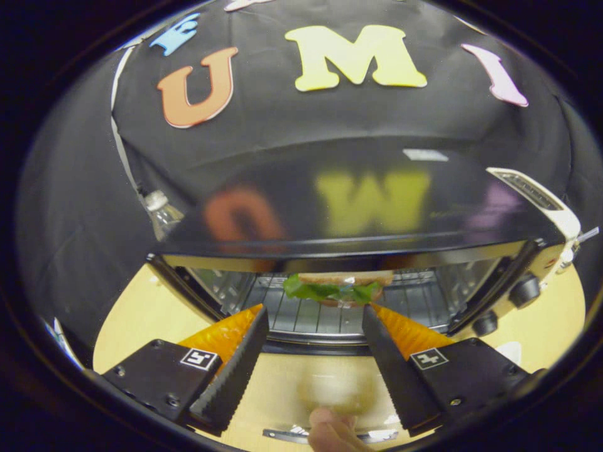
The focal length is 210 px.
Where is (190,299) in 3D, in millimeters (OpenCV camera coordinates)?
(-111, 81, 166)

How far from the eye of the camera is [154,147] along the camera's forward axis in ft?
1.566

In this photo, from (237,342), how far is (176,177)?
62.9 cm

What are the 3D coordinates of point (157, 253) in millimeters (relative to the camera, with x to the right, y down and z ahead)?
(-122, 25, 138)

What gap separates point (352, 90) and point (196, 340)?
58.0cm

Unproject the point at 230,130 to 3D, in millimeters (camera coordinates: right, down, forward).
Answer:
(-198, -298, 476)

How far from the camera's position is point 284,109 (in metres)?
0.441

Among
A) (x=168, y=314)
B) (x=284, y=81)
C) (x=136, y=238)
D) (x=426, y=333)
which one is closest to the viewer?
(x=426, y=333)

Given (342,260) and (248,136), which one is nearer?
(342,260)

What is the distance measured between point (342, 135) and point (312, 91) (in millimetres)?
158

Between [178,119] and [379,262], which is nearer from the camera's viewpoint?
[379,262]

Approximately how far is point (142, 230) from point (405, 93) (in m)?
0.925

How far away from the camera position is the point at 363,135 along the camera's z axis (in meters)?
0.457

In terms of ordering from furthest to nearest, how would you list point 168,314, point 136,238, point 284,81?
point 136,238 > point 284,81 > point 168,314

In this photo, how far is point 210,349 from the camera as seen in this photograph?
77 mm

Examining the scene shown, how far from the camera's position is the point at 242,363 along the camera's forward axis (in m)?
0.076

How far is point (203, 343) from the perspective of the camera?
0.083m

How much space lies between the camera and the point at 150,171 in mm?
518

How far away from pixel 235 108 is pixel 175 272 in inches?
20.09

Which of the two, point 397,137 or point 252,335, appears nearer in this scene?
point 252,335

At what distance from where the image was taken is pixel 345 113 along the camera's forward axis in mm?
430

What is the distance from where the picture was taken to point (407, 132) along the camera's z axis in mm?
419

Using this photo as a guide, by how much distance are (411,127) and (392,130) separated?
0.179 ft
